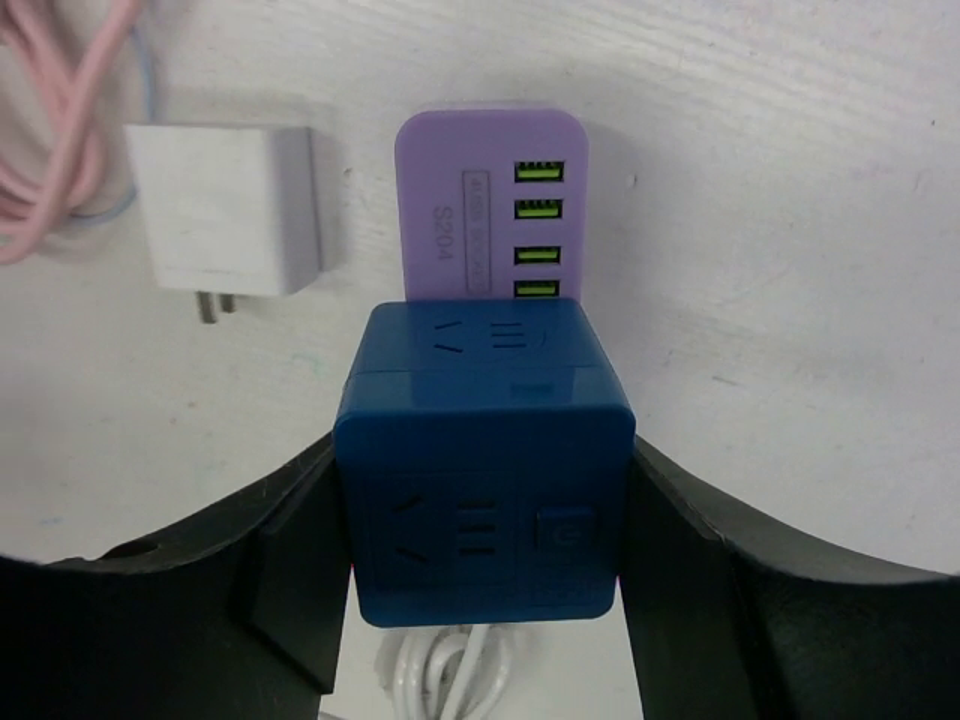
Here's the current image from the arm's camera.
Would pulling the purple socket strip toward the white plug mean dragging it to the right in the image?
no
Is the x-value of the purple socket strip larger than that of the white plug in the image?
yes
